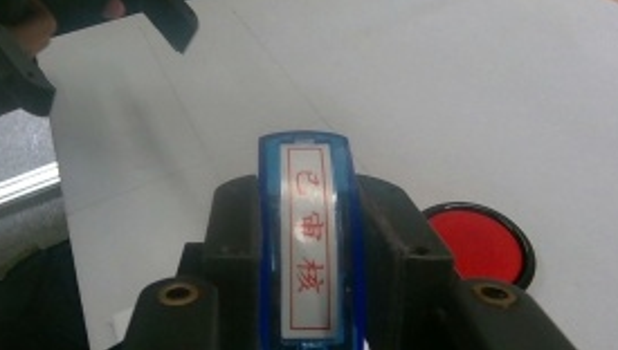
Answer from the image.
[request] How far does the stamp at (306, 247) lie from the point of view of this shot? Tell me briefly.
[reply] Roughly 84 millimetres from the viewpoint.
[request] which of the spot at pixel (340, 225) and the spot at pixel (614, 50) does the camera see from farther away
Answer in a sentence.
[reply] The spot at pixel (614, 50) lies farther out.
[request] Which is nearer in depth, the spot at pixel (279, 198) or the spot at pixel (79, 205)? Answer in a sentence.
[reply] The spot at pixel (279, 198) is the nearer one.
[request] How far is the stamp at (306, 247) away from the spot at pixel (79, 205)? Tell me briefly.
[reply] Best guess: 293 millimetres.
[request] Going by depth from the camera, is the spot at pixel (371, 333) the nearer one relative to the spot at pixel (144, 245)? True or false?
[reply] True.
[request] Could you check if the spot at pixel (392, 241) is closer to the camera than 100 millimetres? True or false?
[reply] True.
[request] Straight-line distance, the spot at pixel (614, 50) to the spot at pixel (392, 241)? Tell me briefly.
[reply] About 425 millimetres.
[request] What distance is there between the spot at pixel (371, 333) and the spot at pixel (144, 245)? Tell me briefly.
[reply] Estimated: 250 millimetres.
